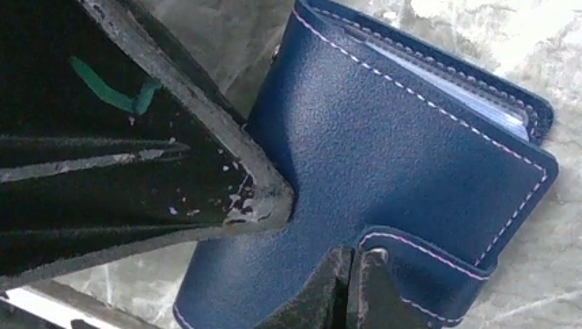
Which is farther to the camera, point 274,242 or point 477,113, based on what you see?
point 274,242

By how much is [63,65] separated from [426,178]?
83 millimetres

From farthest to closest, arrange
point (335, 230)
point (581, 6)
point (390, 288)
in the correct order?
point (335, 230) > point (581, 6) > point (390, 288)

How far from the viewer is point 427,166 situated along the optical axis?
0.144 meters

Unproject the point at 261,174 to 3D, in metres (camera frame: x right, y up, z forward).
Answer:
(-0.007, -0.003, 0.146)

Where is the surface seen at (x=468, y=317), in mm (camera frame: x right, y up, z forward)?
(54, -47, 172)

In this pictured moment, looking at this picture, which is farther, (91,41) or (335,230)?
(335,230)

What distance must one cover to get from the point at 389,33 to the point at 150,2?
7.2 centimetres

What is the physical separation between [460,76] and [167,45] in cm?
7.4

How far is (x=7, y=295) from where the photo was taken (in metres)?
0.237

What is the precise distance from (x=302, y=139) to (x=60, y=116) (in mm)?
58

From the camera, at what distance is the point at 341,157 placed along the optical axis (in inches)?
5.97

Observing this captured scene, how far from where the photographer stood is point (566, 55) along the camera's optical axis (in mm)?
142

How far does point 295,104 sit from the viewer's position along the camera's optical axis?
0.153 m

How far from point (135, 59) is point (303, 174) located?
0.056 meters

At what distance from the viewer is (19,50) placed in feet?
0.366

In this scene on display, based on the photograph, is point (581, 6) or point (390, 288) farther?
point (581, 6)

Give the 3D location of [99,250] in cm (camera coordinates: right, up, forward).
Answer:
(-4.0, -1.9, 13.3)

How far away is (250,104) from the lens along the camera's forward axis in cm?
17.8

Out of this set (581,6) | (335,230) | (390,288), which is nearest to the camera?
(390,288)

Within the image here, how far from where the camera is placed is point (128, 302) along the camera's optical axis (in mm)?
218

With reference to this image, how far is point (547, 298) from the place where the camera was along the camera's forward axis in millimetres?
161

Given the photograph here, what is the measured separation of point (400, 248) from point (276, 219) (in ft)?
0.110
